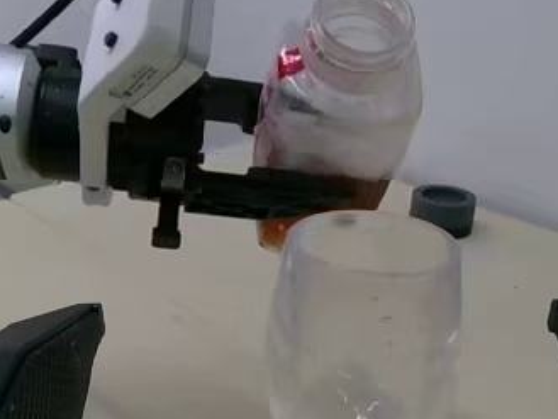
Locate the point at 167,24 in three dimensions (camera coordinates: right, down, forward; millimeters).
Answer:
(-36, -58, 215)

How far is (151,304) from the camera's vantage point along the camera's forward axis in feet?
1.623

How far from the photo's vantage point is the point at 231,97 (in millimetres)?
293

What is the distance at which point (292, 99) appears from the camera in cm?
24.8

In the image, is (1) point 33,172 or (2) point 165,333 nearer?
(1) point 33,172

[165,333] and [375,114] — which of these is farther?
[165,333]

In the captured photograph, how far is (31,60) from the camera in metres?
0.265

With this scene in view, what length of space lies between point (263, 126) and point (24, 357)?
0.682ft

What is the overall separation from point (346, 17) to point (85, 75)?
0.305 feet

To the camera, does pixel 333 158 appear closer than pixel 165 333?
Yes

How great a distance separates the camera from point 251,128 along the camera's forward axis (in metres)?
0.302

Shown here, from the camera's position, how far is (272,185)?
27.5cm

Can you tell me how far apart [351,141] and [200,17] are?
0.072 meters

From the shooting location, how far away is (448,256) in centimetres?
22.6

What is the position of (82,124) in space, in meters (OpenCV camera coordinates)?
(-0.070, -0.030, 0.237)

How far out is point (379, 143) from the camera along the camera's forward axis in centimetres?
25.9

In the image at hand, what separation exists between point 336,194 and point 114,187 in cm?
9.2
